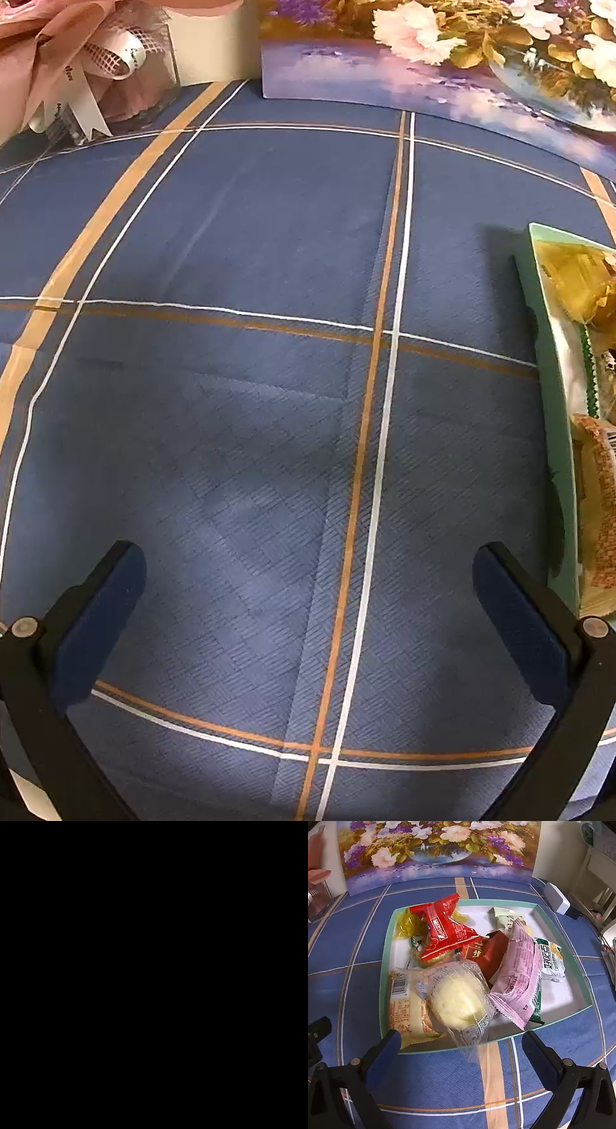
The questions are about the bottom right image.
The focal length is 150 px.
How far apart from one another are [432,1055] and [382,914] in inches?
11.50

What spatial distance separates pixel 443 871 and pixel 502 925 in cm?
26.8

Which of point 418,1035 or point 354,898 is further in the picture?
point 354,898

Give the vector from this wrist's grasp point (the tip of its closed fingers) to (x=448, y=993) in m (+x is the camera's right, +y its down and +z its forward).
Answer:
(-0.011, -0.031, -0.004)

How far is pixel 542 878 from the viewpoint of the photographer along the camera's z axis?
433mm

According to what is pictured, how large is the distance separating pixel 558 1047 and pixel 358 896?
1.955ft

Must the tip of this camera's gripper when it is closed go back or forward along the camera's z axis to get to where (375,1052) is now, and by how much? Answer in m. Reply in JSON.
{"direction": "back", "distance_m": 0.060}

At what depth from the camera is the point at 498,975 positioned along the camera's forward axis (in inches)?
5.41

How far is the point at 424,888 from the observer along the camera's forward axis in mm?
315

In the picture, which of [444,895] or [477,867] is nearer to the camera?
[444,895]

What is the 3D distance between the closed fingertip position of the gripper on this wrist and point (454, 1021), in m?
0.010

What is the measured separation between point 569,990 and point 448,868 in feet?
1.359

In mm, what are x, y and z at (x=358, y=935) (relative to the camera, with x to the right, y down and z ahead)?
(-208, -85, 233)

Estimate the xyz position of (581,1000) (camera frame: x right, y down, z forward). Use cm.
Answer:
(19.8, 3.7, 17.8)

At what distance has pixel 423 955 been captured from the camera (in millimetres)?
173

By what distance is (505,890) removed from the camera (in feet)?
1.089

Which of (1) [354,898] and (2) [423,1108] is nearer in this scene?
(2) [423,1108]

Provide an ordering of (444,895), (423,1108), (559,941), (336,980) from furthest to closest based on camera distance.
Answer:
(444,895)
(559,941)
(336,980)
(423,1108)

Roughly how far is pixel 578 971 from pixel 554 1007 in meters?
0.081

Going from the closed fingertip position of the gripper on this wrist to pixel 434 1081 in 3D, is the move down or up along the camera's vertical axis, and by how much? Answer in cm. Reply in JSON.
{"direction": "down", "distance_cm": 7.3}

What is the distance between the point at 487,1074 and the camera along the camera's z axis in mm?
137

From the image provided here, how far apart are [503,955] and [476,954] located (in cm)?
3.7

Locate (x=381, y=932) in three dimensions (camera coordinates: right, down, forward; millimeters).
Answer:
(-151, -83, 236)

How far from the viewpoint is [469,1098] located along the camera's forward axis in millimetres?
121

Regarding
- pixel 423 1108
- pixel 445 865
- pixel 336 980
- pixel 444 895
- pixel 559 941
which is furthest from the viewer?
pixel 445 865

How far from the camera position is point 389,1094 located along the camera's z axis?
11.5cm

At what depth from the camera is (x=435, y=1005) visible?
0.404 feet
